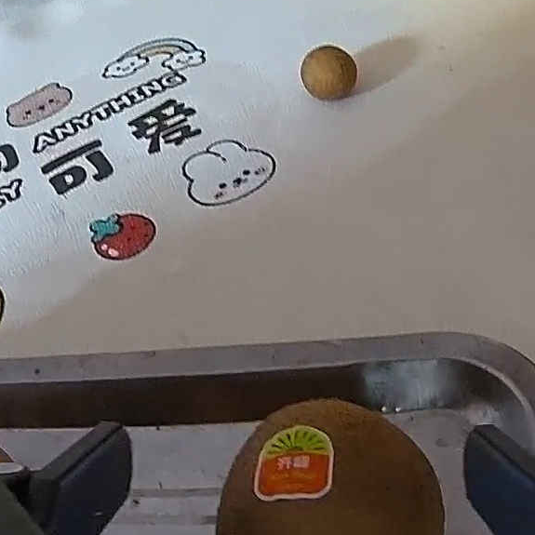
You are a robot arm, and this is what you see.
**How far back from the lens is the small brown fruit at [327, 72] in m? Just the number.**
0.320

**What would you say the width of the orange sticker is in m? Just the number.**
0.018

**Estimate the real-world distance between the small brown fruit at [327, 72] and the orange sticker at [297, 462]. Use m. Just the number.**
0.215

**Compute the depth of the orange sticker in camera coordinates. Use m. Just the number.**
0.155

